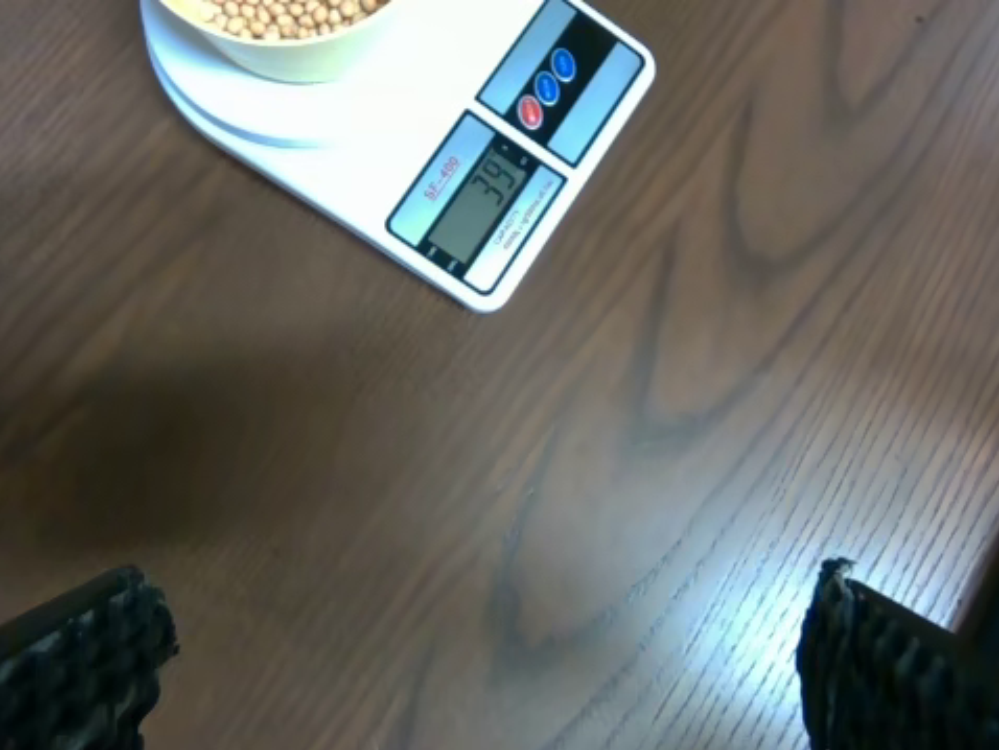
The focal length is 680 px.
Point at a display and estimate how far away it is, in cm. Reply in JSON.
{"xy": [496, 180], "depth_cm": 30.3}
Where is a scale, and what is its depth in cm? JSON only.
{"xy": [439, 149], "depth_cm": 30.1}
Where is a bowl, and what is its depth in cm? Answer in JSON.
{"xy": [297, 61], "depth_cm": 25.1}
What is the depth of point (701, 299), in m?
0.318
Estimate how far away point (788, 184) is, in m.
0.330
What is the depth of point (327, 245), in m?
0.314
